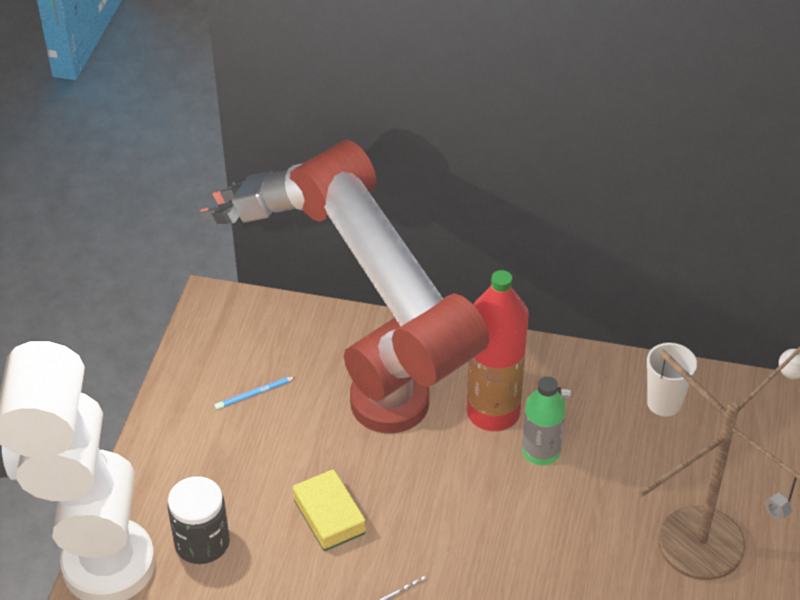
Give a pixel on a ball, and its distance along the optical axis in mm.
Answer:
[791,366], 2225 mm

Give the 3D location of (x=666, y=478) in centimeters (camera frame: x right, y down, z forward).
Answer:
(36.0, 24.1, 215.0)

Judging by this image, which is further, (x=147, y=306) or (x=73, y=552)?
(x=147, y=306)

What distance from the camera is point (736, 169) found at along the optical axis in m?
2.69

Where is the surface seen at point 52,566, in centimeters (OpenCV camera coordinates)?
(-68.4, 52.4, 313.4)

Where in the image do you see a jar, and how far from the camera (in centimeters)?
[198, 520], 231.1 centimeters

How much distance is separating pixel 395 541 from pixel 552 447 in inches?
11.37

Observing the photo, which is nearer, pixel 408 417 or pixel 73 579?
pixel 73 579

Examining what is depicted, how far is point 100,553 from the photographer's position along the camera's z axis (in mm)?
2266

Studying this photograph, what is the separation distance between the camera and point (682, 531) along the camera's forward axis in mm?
2414

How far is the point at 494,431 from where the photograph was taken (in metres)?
2.56

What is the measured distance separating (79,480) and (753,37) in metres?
1.23

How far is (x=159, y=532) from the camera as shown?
2433 mm

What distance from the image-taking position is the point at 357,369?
2506 millimetres

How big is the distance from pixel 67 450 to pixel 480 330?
2.035 feet

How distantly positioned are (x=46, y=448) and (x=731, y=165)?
4.132 ft

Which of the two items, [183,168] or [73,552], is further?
[183,168]

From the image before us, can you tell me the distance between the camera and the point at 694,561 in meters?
2.38

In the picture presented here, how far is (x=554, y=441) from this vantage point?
248.0 cm
